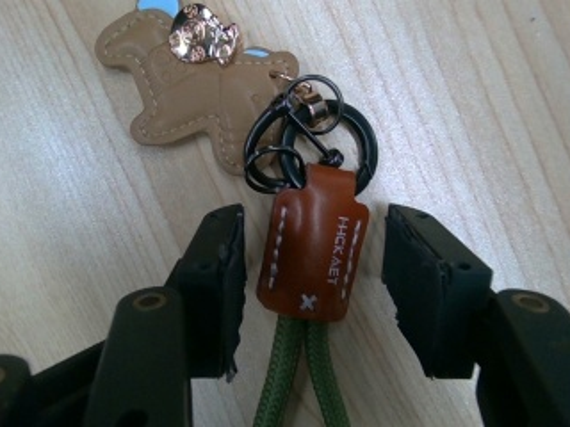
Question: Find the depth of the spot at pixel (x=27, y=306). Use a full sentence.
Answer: The distance from the camera to the spot at pixel (x=27, y=306) is 11.7 cm.

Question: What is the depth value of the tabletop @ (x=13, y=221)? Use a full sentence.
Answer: The camera is separated from the tabletop @ (x=13, y=221) by 11.5 cm.

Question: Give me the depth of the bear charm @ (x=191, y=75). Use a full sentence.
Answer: The depth of the bear charm @ (x=191, y=75) is 10.6 cm.

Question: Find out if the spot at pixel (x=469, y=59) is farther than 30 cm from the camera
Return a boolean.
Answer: false

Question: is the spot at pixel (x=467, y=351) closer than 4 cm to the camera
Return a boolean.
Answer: false

